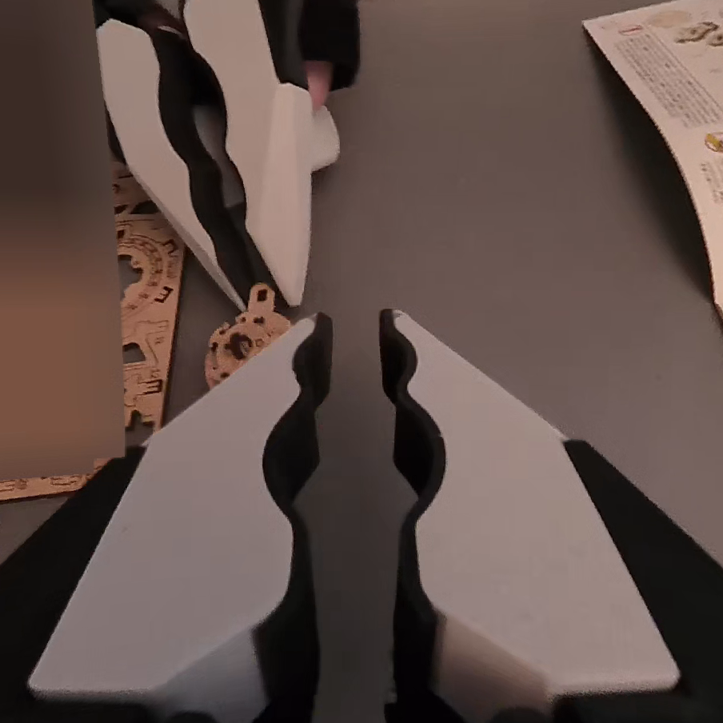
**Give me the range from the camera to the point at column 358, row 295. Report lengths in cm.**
Depth: 21.5 centimetres.

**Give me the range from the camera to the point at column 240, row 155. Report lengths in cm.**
Depth: 19.1 centimetres.

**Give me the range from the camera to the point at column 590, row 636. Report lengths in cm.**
Depth: 6.8 centimetres.

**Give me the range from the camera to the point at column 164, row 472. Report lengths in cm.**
Depth: 9.0 centimetres.

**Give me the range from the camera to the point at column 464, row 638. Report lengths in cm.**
Depth: 6.8 centimetres.

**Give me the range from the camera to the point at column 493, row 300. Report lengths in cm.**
Depth: 20.4 centimetres.

